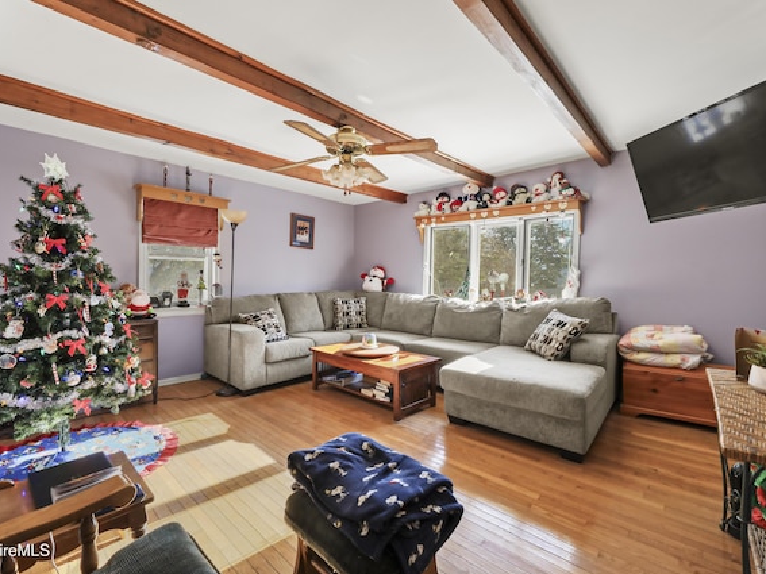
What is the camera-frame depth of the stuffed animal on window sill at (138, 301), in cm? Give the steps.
Opposite edges: (139, 289), (139, 316)
Actual size across the view ≈ 24.8 cm
Apparent size = 316 - 289 = 27 px
Focal length ≈ 370 px
Depth = focal length · actual size / apparent size = 370 · 24.8 / 27 = 339.9 cm
